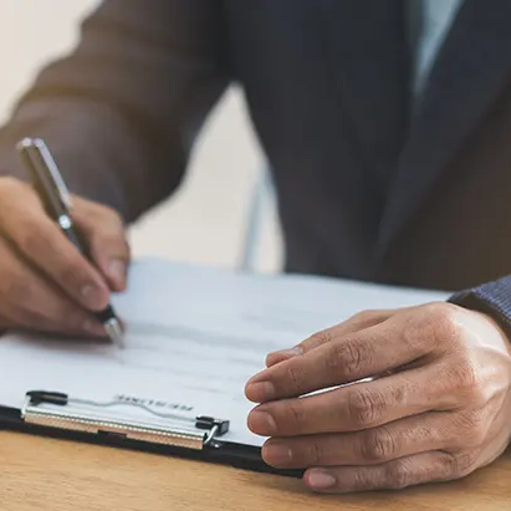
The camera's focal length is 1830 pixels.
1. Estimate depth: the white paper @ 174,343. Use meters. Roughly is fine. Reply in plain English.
The range from the camera to the white paper @ 174,343 is 1.02 meters.
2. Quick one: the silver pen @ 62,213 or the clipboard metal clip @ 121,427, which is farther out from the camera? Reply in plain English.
Given the clipboard metal clip @ 121,427 and the silver pen @ 62,213, the farther one from the lens is the silver pen.
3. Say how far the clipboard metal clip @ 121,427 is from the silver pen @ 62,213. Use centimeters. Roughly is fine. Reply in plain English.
Straight-line distance, the clipboard metal clip @ 121,427 to the silver pen @ 62,213: 20 centimeters.
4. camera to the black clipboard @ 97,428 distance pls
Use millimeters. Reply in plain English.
Along the camera's viewing axis, the black clipboard @ 97,428 is 899 millimeters out.
